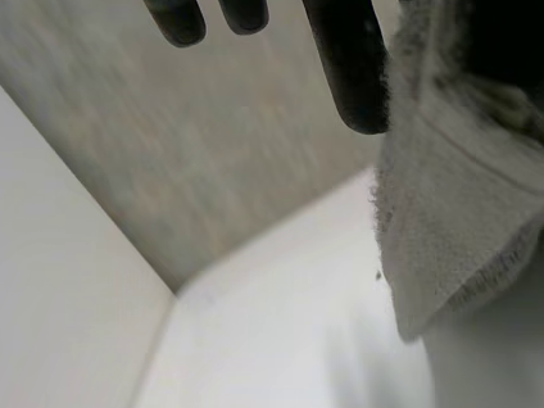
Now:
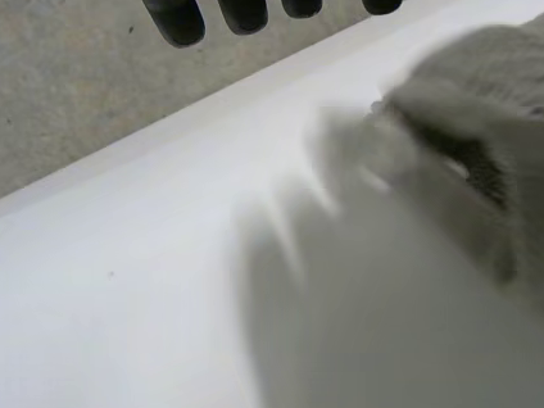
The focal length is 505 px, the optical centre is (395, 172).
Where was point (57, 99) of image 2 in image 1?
[300, 158]
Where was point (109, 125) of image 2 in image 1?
[335, 174]
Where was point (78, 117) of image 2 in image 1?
[314, 170]
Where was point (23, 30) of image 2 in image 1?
[280, 108]
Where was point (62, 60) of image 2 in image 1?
[304, 128]
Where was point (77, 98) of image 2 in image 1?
[313, 155]
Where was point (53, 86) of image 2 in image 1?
[297, 148]
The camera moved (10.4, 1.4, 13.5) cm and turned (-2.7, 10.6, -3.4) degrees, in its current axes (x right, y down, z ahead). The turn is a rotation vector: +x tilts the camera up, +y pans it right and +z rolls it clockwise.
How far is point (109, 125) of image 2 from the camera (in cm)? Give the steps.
Match in image 1: (335, 174)
Lens distortion: small
Without the rotation = (335, 174) rotated by (2.7, -10.6, 3.4) degrees = (238, 143)
Shift in x = 238 - 109 = 129 px
Pixels from centre = 238 - 395 = -157 px
Depth = (focal length * move right - pixels from centre * move ahead) / shift = (505 * 10.4 - (-157) * 13.5) / 129 = (5252 - (-2119.5)) / 129 = 7371.5 / 129 = 57.1 cm
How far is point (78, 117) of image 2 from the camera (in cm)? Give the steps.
Match in image 1: (314, 170)
Lens distortion: small
Without the rotation = (314, 170) rotated by (2.7, -10.6, 3.4) degrees = (215, 138)
Shift in x = 215 - 78 = 137 px
Pixels from centre = 215 - 395 = -180 px
Depth = (focal length * move right - pixels from centre * move ahead) / shift = (505 * 10.4 - (-180) * 13.5) / 137 = (5252 - (-2430)) / 137 = 7682 / 137 = 56.1 cm
